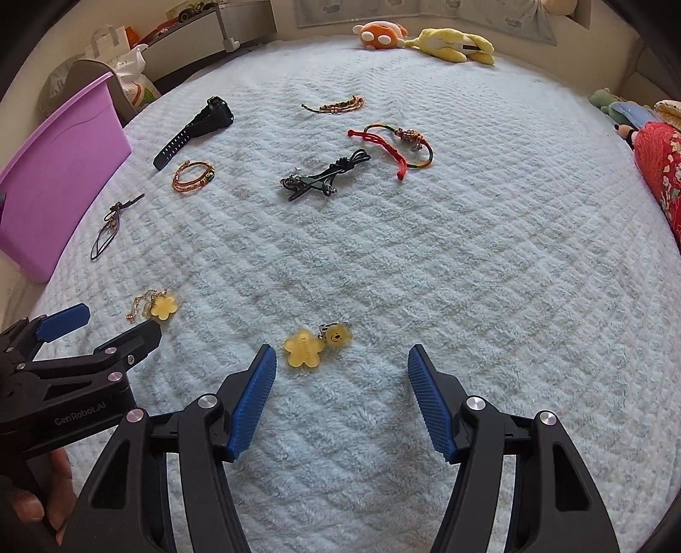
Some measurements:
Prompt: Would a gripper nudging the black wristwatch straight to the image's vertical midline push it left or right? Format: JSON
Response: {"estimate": "right"}

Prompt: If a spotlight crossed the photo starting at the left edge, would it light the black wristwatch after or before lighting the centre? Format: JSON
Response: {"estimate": "before"}

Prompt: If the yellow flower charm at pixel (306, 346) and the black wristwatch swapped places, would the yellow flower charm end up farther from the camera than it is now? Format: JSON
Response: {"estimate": "yes"}

